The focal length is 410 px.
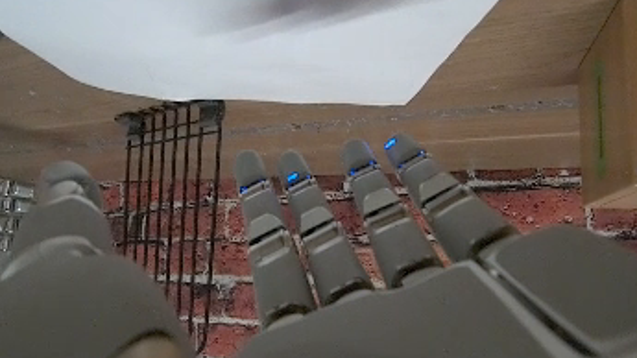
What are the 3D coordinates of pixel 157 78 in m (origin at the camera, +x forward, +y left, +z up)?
(0.319, 0.125, 0.071)

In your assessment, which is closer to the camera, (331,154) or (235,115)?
(235,115)

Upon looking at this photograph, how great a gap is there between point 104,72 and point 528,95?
33.4 centimetres

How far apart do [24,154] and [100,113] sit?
1.069 feet

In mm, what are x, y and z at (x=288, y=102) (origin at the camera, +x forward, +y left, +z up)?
(377, 28, 63)

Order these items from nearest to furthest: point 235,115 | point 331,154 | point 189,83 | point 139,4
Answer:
1. point 139,4
2. point 189,83
3. point 235,115
4. point 331,154

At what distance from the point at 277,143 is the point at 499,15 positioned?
0.321 m

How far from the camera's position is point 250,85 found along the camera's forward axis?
0.328 meters

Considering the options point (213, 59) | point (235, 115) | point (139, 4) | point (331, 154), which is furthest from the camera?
point (331, 154)

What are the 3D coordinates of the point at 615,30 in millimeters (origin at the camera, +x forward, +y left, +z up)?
(224, -153, 70)

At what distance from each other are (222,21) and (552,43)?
0.657 feet

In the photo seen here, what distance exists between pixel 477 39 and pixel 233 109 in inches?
9.01

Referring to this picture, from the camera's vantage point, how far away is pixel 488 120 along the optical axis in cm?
40.6

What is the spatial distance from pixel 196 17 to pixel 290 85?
10.3cm

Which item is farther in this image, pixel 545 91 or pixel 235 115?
pixel 235 115

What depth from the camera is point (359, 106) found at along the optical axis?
382 millimetres

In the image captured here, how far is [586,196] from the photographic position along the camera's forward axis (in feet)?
0.894

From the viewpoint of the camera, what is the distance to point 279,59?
0.283 m

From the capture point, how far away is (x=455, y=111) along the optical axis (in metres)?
0.383

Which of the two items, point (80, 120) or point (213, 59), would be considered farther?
point (80, 120)

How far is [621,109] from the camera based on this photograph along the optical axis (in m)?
0.215

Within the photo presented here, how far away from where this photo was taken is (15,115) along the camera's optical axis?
17.46 inches

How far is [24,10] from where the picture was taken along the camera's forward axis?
0.230 metres
